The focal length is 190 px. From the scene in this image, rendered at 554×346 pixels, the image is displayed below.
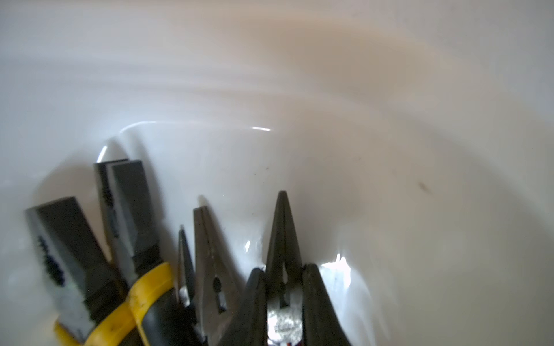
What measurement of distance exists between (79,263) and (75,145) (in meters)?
0.050

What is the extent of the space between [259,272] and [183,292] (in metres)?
0.054

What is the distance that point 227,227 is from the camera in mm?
94

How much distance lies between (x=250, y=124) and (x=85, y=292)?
3.94 inches

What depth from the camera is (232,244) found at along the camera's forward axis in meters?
0.097

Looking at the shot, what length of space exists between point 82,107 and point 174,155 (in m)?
0.040

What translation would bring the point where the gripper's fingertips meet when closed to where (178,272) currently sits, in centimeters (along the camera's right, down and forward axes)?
(-5.7, 0.2, 1.2)

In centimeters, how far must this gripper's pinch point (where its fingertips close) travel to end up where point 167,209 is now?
6.6

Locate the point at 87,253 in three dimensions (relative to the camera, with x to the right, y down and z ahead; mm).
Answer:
(-87, 35, 87)

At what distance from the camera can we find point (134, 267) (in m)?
0.094

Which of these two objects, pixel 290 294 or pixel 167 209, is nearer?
pixel 290 294

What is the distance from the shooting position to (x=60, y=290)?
85 millimetres

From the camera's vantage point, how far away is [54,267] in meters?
0.083

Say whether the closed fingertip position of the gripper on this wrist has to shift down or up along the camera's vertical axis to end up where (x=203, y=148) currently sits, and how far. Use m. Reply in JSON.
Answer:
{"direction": "up", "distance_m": 0.059}

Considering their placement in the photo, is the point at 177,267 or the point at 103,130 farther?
the point at 177,267

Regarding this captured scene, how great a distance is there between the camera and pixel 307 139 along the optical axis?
0.080m

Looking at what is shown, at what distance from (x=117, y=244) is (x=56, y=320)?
0.133 ft

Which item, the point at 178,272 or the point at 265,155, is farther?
the point at 178,272

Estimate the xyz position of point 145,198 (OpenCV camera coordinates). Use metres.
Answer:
(-0.065, 0.013, 0.093)

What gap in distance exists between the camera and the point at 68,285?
84mm

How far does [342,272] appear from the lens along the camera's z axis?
94 mm

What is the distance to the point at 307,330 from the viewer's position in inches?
2.04

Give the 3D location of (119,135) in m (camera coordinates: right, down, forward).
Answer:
(-0.072, -0.014, 0.087)

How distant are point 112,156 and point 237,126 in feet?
0.207
